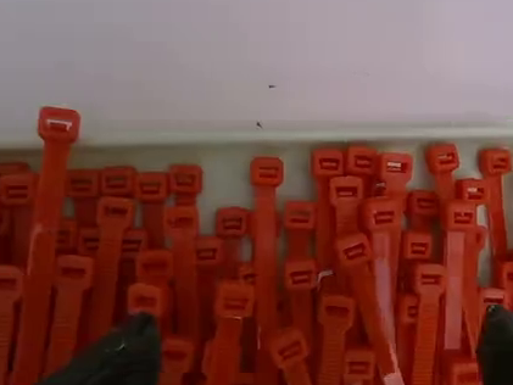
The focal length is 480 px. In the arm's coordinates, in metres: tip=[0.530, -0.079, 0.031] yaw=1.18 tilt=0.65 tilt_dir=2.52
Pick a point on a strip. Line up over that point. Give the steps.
Strip: at (4, 280)
Spot straight below the gripper: (296, 310)
Gap right in the image ≈ -0.074 m
Gap up in the image ≈ 0.009 m
Image right, in the arm's axes = (cos(yaw), sin(yaw)) = (cos(1.18), sin(1.18)) = (0.381, 0.925)
Image up, in the arm's axes = (-sin(yaw), cos(yaw)) = (-0.925, 0.381)
Move = gap right * image right + gap up * image up = -0.074 * (0.381, 0.925) + 0.009 * (-0.925, 0.381) = (-0.037, -0.065) m
Target = tip + move = (0.530, -0.079) + (-0.037, -0.065) = (0.493, -0.144) m
Length of the move = sqrt((-0.037)^2 + (-0.065)^2) = 0.075 m
Lined up before the move (within 0.02 m)? 0.075 >= 0.02, so no
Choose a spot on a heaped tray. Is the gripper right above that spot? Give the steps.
Heaped tray: at (226, 155)
Spot straight below the gripper: (296, 310)
Gap right in the image ≈ -0.021 m
Gap up in the image ≈ 0.045 m
Image right, in the arm's axes = (cos(yaw), sin(yaw)) = (cos(1.18), sin(1.18)) = (0.381, 0.925)
Image up, in the arm's axes = (-sin(yaw), cos(yaw)) = (-0.925, 0.381)
Move = gap right * image right + gap up * image up = -0.021 * (0.381, 0.925) + 0.045 * (-0.925, 0.381) = (-0.050, -0.002) m
Target = tip + move = (0.530, -0.079) + (-0.050, -0.002) = (0.480, -0.081) m
Length of the move = sqrt((-0.050)^2 + (-0.002)^2) = 0.050 m
Lined up (within 0.02 m)? 0.050 >= 0.02, so no
